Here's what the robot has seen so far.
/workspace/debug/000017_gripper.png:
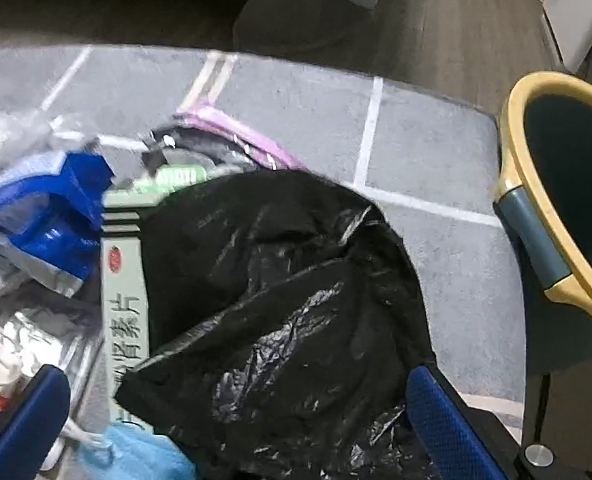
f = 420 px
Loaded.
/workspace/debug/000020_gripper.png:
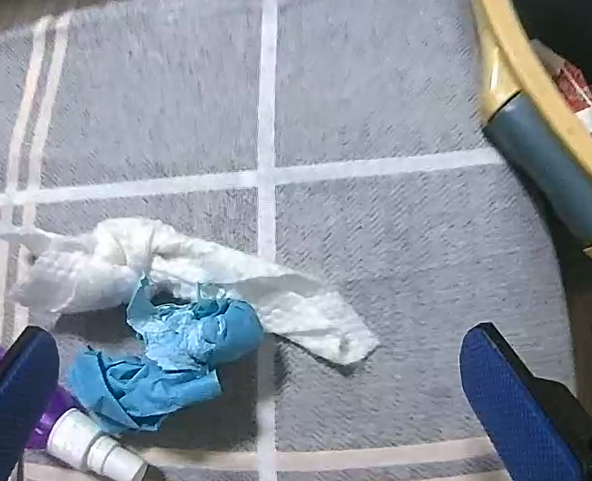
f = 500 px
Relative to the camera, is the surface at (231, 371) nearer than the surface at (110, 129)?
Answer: Yes
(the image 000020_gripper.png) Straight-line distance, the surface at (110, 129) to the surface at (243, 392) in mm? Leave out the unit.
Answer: 135
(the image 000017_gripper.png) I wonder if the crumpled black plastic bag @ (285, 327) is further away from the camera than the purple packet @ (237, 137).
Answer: No
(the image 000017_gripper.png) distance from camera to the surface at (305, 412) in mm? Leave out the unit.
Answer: 140
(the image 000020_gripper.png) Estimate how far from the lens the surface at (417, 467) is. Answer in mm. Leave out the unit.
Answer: 177
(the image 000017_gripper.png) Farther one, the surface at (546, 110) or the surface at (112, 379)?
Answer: surface at (546, 110)
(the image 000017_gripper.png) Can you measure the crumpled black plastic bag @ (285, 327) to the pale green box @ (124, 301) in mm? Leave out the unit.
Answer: 72
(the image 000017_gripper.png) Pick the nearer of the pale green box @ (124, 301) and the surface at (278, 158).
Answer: pale green box @ (124, 301)
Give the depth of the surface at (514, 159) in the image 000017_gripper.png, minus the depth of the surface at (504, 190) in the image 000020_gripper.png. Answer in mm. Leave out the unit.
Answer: 56
